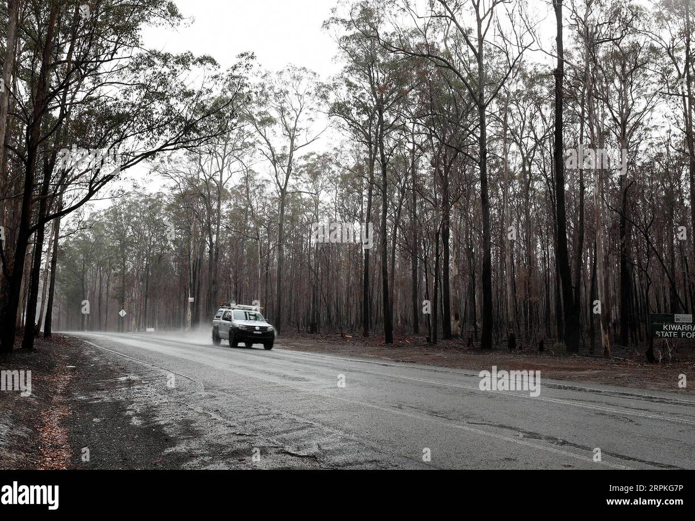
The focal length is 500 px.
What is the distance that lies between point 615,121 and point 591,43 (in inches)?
152

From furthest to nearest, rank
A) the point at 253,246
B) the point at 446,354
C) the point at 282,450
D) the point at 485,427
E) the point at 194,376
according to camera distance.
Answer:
the point at 253,246 > the point at 446,354 > the point at 194,376 > the point at 485,427 > the point at 282,450

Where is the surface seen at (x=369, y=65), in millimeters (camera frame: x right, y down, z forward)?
(1256, -11390, 29391)

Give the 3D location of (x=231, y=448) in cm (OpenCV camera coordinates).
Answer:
(-129, 208, 553)

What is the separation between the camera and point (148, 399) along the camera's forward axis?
8977 millimetres

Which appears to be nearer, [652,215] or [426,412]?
[426,412]

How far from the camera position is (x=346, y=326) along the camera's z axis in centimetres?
5122

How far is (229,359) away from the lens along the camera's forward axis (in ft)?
54.4

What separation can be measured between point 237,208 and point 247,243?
481 inches

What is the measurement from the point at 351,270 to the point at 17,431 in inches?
1980

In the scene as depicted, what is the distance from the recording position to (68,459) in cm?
541

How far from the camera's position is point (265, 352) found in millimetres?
21057

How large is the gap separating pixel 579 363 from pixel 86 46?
58.2 ft

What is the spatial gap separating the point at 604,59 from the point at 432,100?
873 centimetres

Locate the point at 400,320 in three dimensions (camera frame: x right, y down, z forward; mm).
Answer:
(5270, 6020, 50279)

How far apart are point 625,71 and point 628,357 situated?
14.2 m

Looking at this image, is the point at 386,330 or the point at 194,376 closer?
the point at 194,376

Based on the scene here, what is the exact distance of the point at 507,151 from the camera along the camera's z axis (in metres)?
30.6

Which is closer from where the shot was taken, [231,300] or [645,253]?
[645,253]

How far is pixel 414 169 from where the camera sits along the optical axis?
31313 millimetres

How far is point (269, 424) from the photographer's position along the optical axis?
6.72 metres

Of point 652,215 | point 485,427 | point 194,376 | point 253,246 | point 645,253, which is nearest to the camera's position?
point 485,427

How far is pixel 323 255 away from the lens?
54.8 meters
